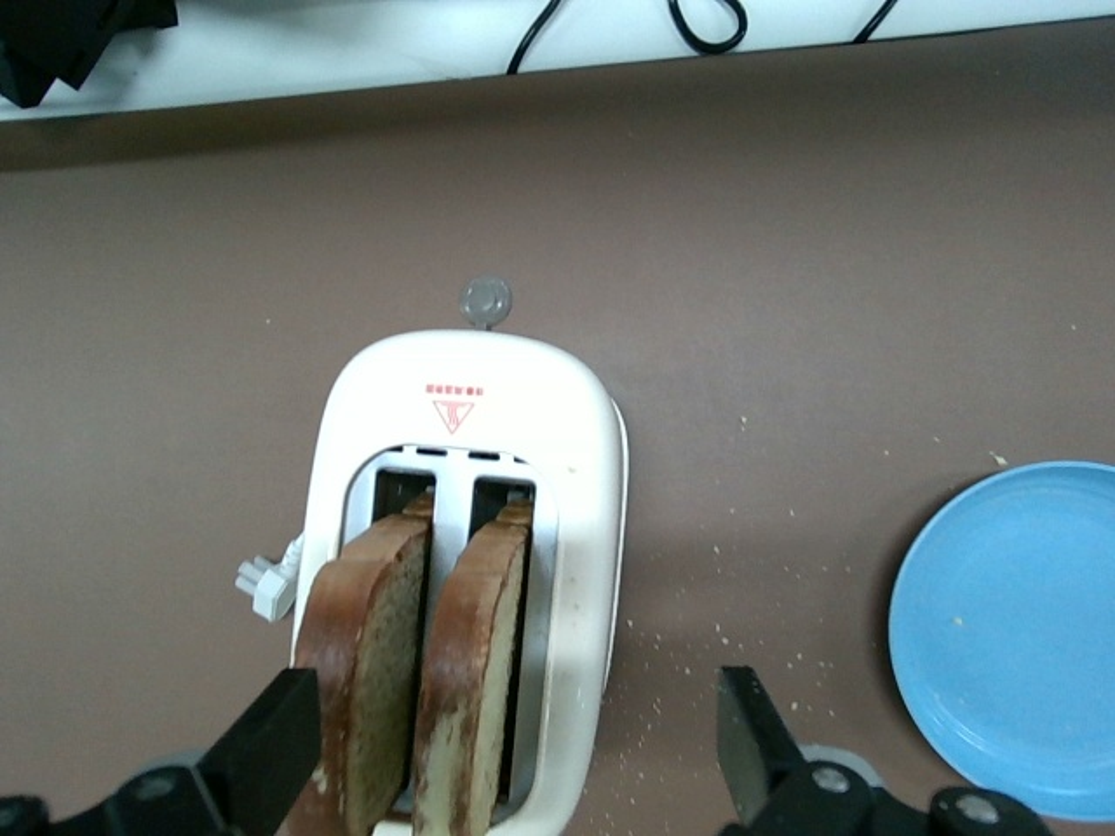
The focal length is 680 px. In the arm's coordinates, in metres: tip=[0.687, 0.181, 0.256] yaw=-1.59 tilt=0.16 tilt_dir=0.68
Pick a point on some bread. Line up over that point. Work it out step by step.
Bread: pixel (471, 648)
Going straight down, the gripper lands at: (564, 593)
Offset right in the image ≈ -0.021 m
Offset up in the image ≈ -0.002 m
Image right, in the arm's axes = (cos(yaw), sin(yaw)) = (cos(-1.59), sin(-1.59)) = (-0.019, -1.000)
Image up, in the arm's axes = (-sin(yaw), cos(yaw)) = (1.000, -0.019)
Move = offset right × image right + offset up × image up = -0.021 × (-0.019, -1.000) + (-0.002) × (1.000, -0.019) = (-0.002, 0.021) m
Goal = tip + move = (0.687, 0.181) + (-0.002, 0.021) = (0.685, 0.202) m
Length of the move = √((-0.002)² + 0.021²) = 0.021 m
Already lined up (within 0.02 m)? 0.021 ≥ 0.02, so no
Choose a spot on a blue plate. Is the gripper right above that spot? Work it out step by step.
Blue plate: pixel (1004, 587)
Going straight down, the gripper lands at: (564, 593)
Offset right in the image ≈ 0.244 m
Offset up in the image ≈ -0.032 m
Image right, in the arm's axes = (cos(yaw), sin(yaw)) = (cos(-1.59), sin(-1.59)) = (-0.019, -1.000)
Image up, in the arm's axes = (-sin(yaw), cos(yaw)) = (1.000, -0.019)
Move = offset right × image right + offset up × image up = 0.244 × (-0.019, -1.000) + (-0.032) × (1.000, -0.019) = (-0.037, -0.243) m
Goal = tip + move = (0.687, 0.181) + (-0.037, -0.243) = (0.650, -0.062) m
Length of the move = √((-0.037)² + (-0.243)²) = 0.246 m
Lined up (within 0.02 m)? 0.246 ≥ 0.02, so no
